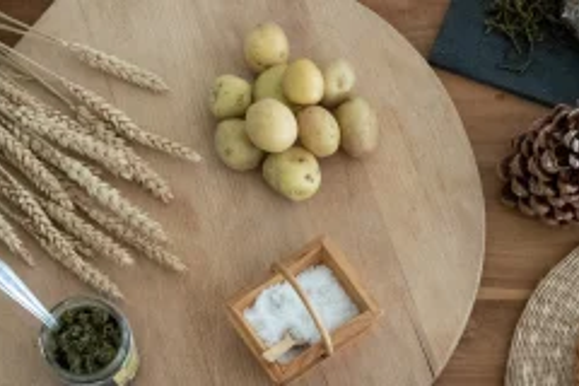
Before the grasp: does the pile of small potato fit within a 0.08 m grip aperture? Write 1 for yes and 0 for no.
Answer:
0
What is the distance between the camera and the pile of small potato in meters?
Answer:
1.37 m
